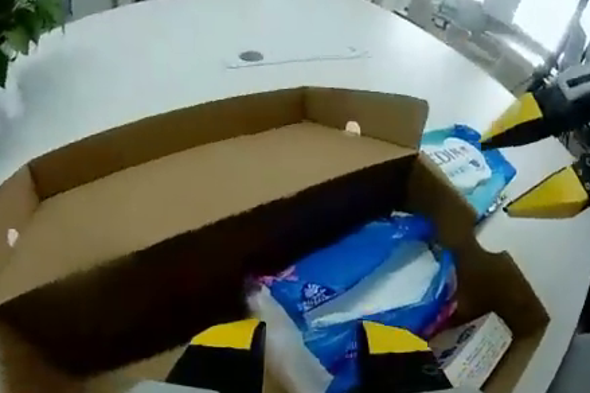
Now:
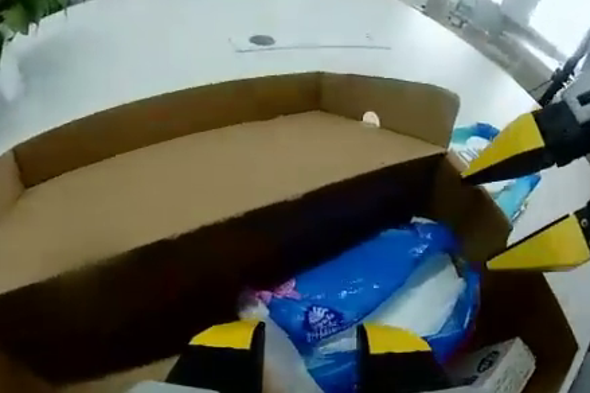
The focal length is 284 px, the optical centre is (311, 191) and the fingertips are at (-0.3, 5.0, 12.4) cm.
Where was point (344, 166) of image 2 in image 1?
[331, 168]
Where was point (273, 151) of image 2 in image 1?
[269, 159]
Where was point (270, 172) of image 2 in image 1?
[269, 177]
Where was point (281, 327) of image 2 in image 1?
[280, 303]
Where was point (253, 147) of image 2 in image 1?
[251, 157]
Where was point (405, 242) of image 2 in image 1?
[386, 232]
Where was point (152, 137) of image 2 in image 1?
[158, 152]
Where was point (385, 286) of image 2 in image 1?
[369, 264]
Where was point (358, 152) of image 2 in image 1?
[342, 156]
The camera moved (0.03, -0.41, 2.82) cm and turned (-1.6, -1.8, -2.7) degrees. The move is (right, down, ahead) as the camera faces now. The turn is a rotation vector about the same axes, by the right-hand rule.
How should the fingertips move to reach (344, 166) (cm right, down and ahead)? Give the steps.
In image 1: (331, 168)
Lens distortion: small
Without the rotation = (331, 168) rotated by (1.6, 1.8, 2.7) degrees = (341, 161)
Disparity in y = 161 − 166 = -5 px, too small to triangulate
Depth by eye ≈ 13.7 cm
Right of the camera = (x − centre x) × depth / focal length = (344 − 311) × 13.7 / 284 = 1.6 cm
Down from the camera = (y − centre y) × depth / focal length = (166 − 191) × 13.7 / 284 = -1.2 cm
Offset = (right, down, depth) − fingertips = (1.6, -1.2, 13.7) − (-0.3, 5.0, 12.4) = (1.9, -6.2, 1.3) cm
Would the fingertips close on that exact spot? no
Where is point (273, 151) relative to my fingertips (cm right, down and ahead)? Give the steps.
In image 1: (269, 159)
Lens distortion: small
Without the rotation = (269, 159) rotated by (1.6, 1.8, 2.7) degrees = (280, 149)
Disparity in x = 280 − 273 = 7 px, too small to triangulate
Depth by eye ≈ 16.4 cm
Right of the camera = (x − centre x) × depth / focal length = (273 − 311) × 16.4 / 284 = -2.2 cm
Down from the camera = (y − centre y) × depth / focal length = (151 − 191) × 16.4 / 284 = -2.3 cm
Offset = (right, down, depth) − fingertips = (-2.2, -2.3, 16.4) − (-0.3, 5.0, 12.4) = (-1.9, -7.3, 4.0) cm
Would the fingertips close on that exact spot? no
